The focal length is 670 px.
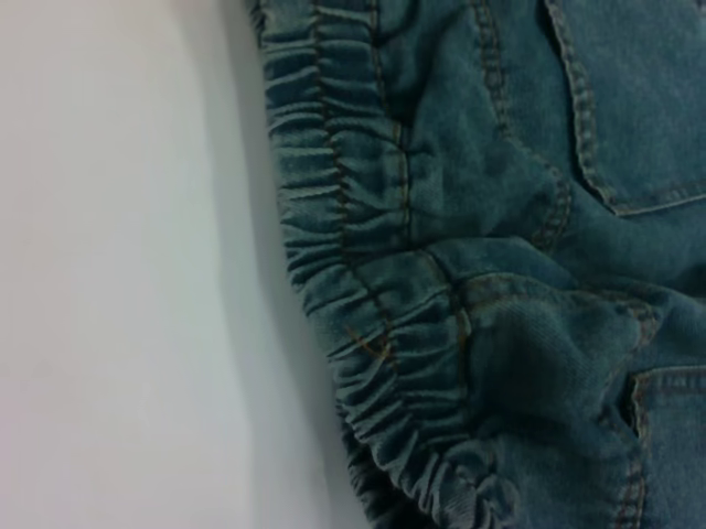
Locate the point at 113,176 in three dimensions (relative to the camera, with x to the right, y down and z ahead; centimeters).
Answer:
(-6.3, -2.5, 18.4)

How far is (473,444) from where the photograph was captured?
20.0 cm

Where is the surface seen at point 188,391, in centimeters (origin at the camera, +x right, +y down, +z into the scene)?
(-4.3, 3.4, 18.3)

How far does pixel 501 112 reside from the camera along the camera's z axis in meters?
0.243

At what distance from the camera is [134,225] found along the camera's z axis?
0.604 feet

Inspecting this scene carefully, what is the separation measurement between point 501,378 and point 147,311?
0.350ft

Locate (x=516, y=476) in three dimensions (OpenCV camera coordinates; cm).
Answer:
(5.1, 6.3, 20.3)

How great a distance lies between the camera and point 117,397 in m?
0.174

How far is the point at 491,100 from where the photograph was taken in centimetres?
24.1

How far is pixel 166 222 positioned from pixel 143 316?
27 mm

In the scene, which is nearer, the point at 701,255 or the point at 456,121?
the point at 456,121

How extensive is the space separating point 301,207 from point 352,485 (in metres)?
0.085

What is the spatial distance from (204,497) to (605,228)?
0.568ft

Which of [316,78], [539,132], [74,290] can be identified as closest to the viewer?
[74,290]

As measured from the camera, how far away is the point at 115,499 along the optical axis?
6.70 inches

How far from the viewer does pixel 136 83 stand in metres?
0.191

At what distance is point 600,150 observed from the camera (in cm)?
27.2

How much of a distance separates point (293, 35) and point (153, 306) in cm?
9.1

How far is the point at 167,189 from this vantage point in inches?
7.49

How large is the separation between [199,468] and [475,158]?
13.3cm

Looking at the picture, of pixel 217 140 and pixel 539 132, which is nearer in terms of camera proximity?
pixel 217 140

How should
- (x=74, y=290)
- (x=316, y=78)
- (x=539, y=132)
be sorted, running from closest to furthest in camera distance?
(x=74, y=290) < (x=316, y=78) < (x=539, y=132)

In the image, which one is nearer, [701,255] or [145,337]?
[145,337]
